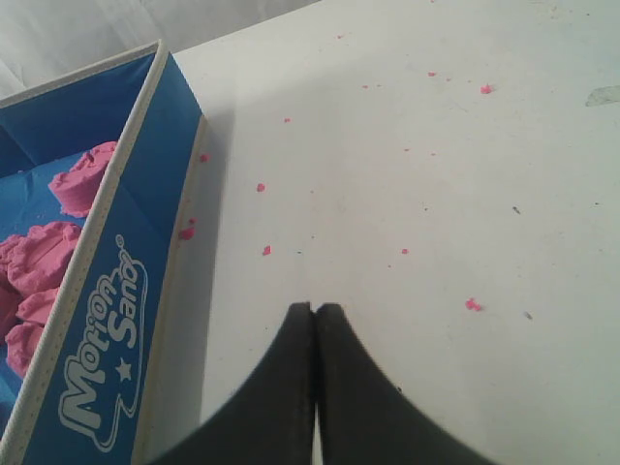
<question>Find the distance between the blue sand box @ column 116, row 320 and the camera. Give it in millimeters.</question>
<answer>Depth: 258 mm.</answer>
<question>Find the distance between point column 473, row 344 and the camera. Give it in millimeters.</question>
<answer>Depth: 242 mm.</answer>
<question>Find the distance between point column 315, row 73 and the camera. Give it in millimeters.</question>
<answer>Depth: 513 mm.</answer>
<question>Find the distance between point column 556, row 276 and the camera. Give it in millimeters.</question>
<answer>Depth: 256 mm.</answer>
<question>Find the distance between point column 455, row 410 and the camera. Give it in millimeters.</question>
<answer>Depth: 222 mm.</answer>
